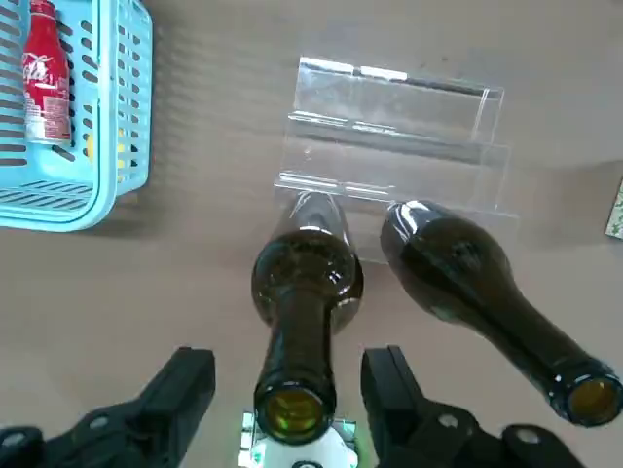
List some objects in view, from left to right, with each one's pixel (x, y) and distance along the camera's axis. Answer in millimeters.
1. red bottle: [45, 63], 493 mm
2. light blue plastic basket: [107, 44], 370 mm
3. dark glass bottle: [308, 281], 204 mm
4. clear acrylic rack: [372, 138], 559 mm
5. dark glass bottle: [446, 262], 277 mm

